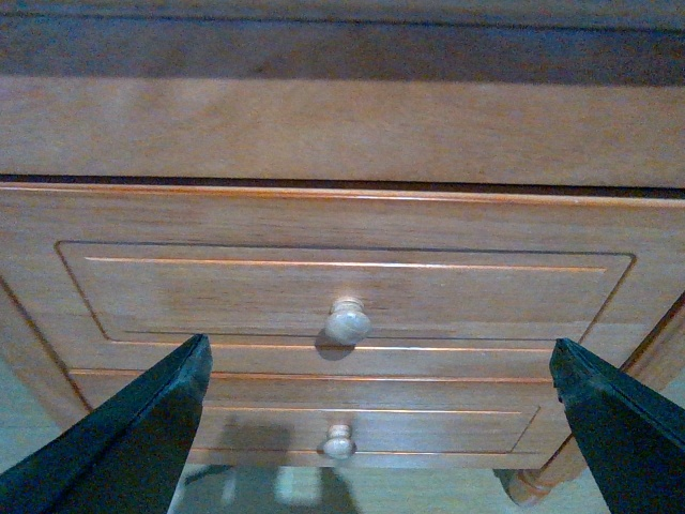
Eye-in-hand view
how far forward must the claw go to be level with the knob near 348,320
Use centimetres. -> 10 centimetres
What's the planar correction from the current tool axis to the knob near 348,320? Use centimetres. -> 1 centimetre left and 7 centimetres down
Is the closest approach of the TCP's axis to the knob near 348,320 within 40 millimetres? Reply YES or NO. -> NO
